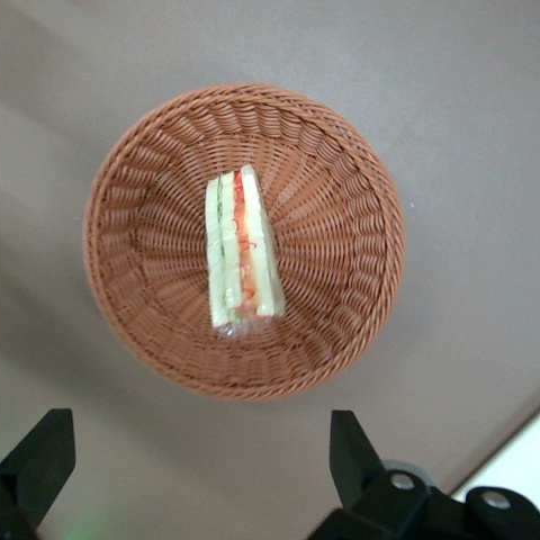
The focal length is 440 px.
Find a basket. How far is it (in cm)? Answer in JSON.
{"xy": [348, 304], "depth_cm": 42.8}
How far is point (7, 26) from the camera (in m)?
0.420
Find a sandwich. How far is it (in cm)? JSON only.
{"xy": [240, 249], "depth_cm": 35.7}
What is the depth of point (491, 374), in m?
0.454
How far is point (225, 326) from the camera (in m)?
0.338
